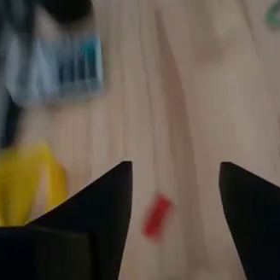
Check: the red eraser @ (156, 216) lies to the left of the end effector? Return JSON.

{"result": true}

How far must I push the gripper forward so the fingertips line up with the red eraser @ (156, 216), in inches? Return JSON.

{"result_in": 7.1}

